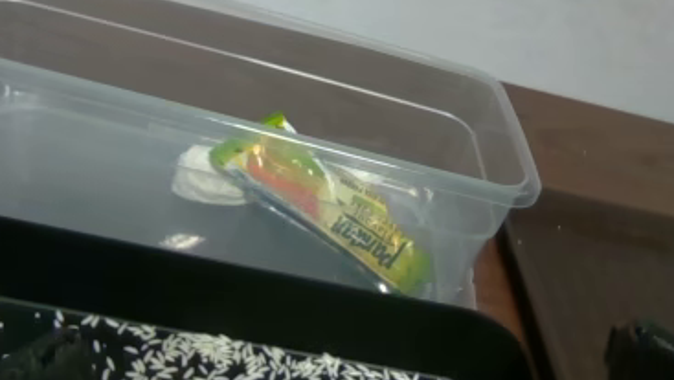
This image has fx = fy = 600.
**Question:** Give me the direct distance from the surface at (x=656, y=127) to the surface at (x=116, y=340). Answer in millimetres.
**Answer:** 591

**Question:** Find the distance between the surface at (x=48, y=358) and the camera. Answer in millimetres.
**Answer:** 89

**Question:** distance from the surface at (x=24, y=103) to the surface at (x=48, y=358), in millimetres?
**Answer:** 192

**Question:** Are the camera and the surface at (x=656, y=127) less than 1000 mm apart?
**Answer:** yes

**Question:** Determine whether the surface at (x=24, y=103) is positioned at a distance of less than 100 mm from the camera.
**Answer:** no

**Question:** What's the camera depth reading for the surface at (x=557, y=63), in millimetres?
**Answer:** 614

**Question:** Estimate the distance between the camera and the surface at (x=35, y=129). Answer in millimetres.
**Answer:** 258

